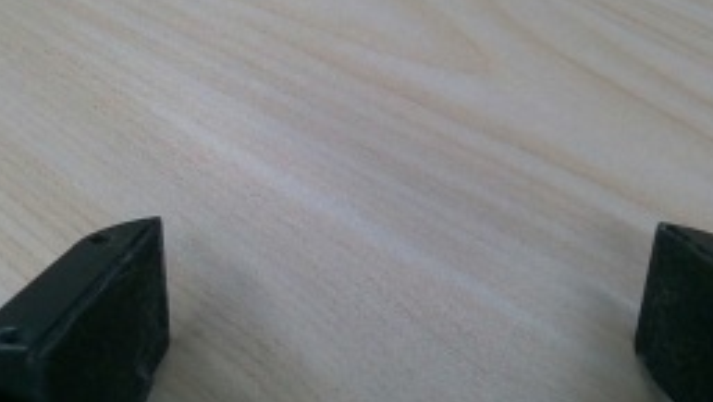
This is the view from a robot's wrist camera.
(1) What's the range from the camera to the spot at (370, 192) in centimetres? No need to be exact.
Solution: 12cm
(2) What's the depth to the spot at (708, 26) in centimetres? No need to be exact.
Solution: 14cm
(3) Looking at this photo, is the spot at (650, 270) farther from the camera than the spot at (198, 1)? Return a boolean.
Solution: false
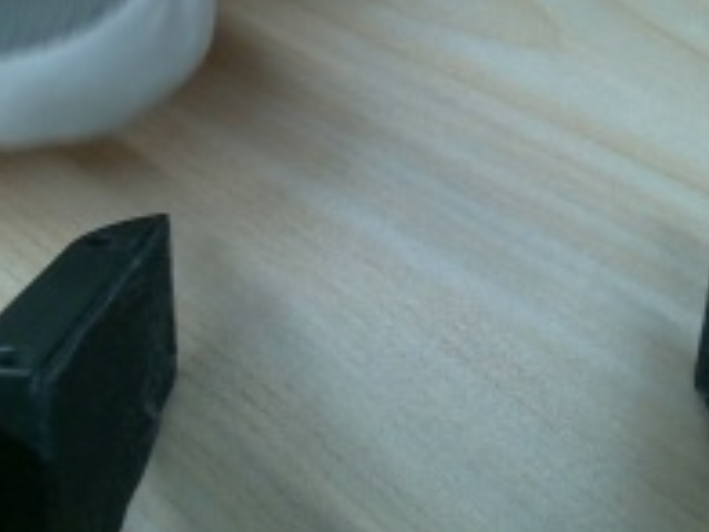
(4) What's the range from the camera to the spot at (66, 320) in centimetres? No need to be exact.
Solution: 7cm
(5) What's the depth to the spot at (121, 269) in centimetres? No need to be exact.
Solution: 8cm
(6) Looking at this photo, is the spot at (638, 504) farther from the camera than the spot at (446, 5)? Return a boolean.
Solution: false
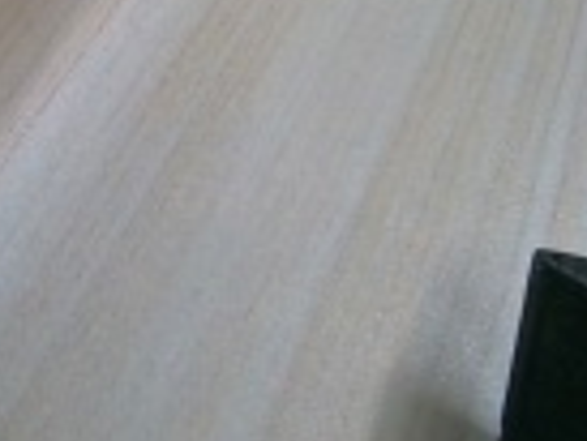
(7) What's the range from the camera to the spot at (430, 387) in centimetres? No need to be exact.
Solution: 11cm
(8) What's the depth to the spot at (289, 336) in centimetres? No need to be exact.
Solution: 11cm
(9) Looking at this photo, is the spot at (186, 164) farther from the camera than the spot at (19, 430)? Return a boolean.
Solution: true
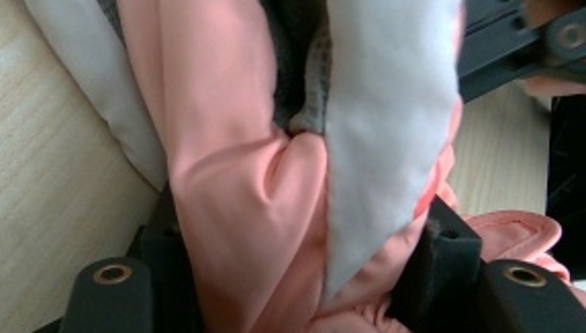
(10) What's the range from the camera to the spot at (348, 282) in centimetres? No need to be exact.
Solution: 7cm
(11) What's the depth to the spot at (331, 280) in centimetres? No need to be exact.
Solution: 7cm
